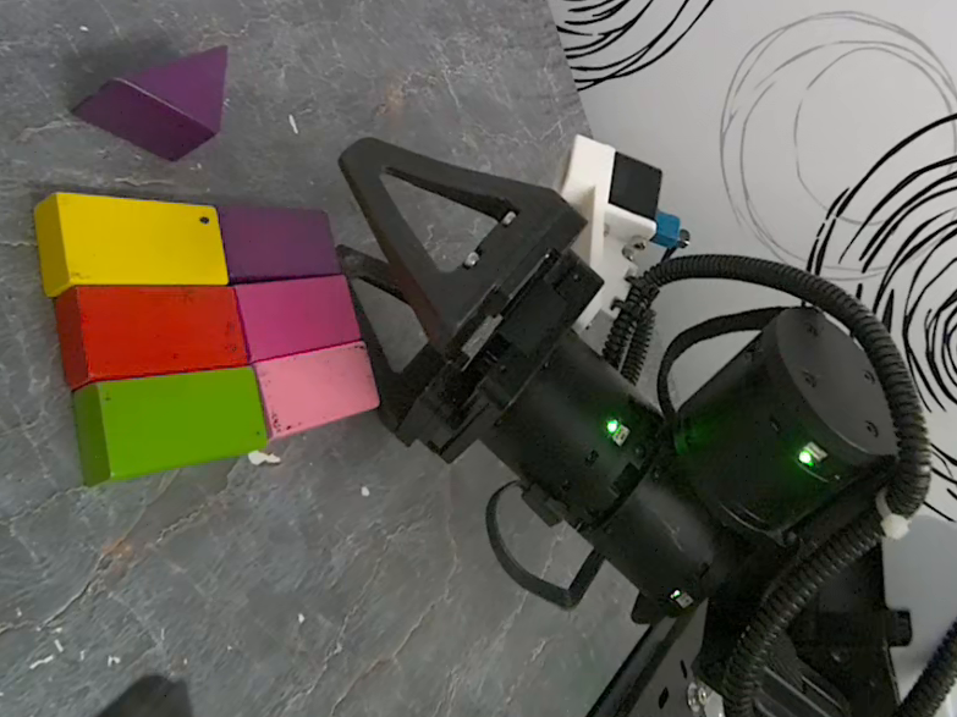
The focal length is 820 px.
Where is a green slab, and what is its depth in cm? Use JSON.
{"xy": [152, 426], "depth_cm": 27.2}
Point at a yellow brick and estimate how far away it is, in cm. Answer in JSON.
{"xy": [110, 243], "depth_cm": 28.1}
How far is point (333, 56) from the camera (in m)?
0.43
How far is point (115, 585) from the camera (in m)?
0.26
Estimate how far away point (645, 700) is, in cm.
47.5
